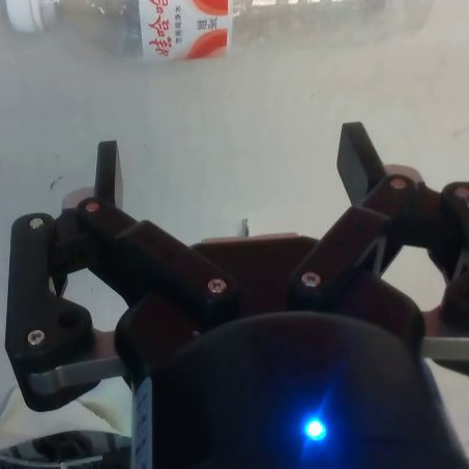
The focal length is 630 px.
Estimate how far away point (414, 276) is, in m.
0.56
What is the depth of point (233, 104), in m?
0.44
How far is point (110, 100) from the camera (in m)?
0.43
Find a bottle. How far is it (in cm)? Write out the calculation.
Pixel: (153, 16)
Opposite edges: (8, 16), (427, 16)
Span in the image = 427 - 8 = 419 px
Actual span ≈ 22.9 cm
Depth = focal length * actual span / span in the image = 630 * 22.9 / 419 = 34.4 cm
